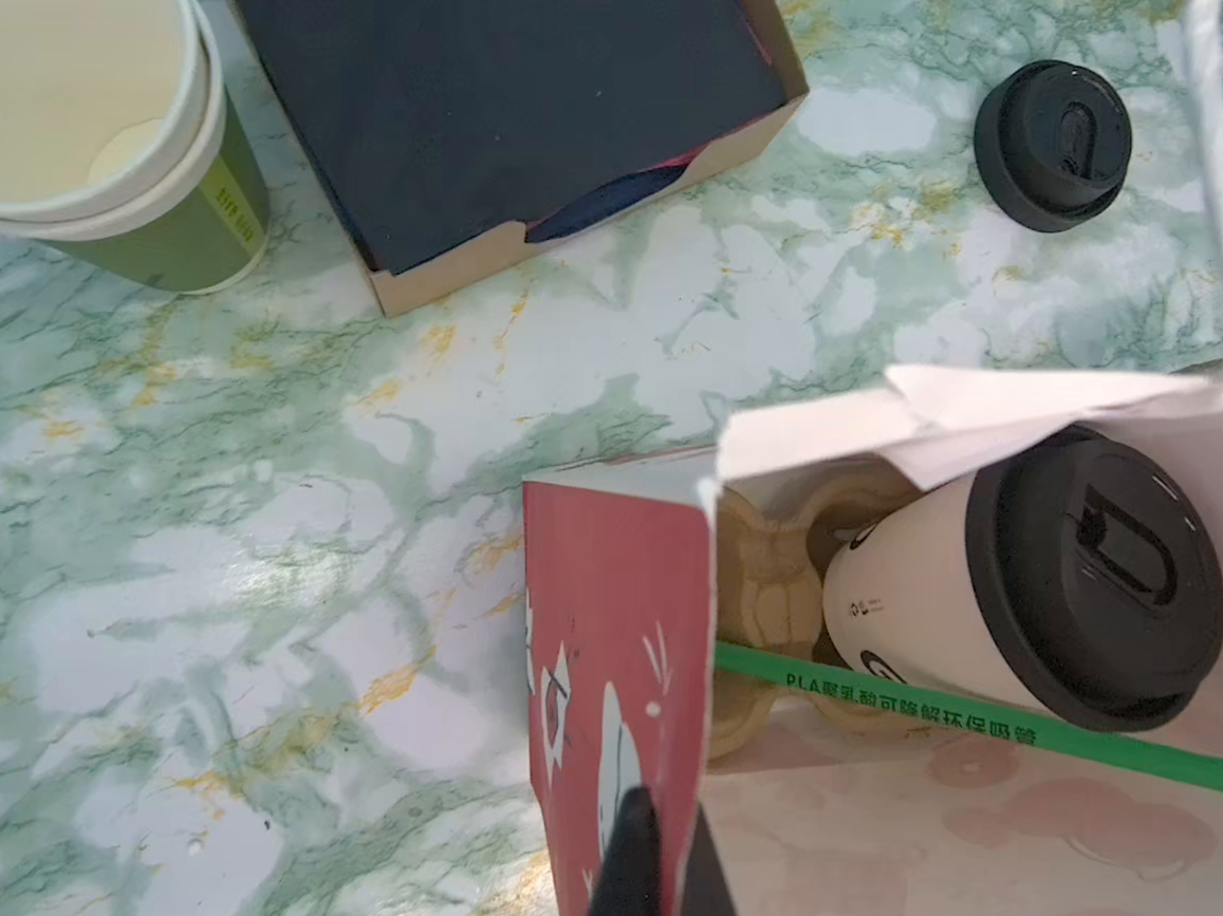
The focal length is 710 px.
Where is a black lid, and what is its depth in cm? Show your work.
Position in the image: (1093, 561)
Endpoints: (991, 636), (1205, 532)
Span in the image = √((1205 - 991)² + (636 - 532)²) = 238 px
Physical span ≈ 7.2 cm
Distance from the camera = focal length · physical span / span in the image = 710 · 7.2 / 238 = 21.5 cm
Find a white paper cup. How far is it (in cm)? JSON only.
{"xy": [1, 73], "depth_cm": 21.3}
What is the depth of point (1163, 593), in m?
0.20
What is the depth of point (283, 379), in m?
0.31
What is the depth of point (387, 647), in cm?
30.6
